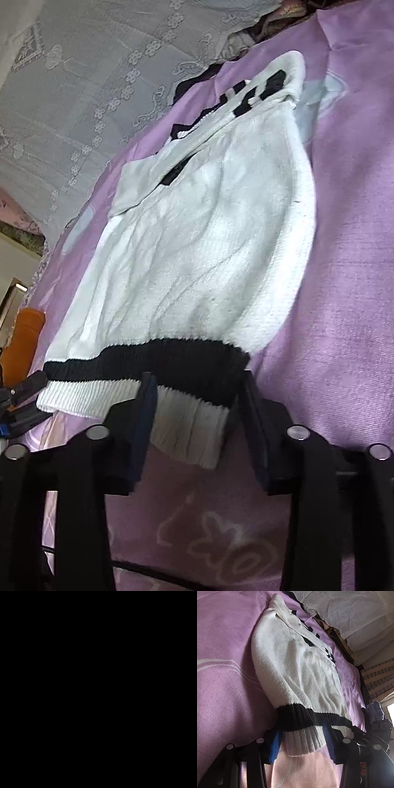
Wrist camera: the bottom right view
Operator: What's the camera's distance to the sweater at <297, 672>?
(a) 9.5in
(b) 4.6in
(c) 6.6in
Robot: c
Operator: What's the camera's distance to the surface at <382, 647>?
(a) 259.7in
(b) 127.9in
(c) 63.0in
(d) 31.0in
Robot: d
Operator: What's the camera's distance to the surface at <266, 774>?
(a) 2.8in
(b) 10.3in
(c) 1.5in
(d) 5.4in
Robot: a
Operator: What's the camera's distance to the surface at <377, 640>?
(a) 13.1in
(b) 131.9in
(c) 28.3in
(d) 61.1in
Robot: c
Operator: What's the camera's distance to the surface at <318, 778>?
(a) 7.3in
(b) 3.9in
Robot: b
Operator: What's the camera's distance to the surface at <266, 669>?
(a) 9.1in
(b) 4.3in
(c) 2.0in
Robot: b
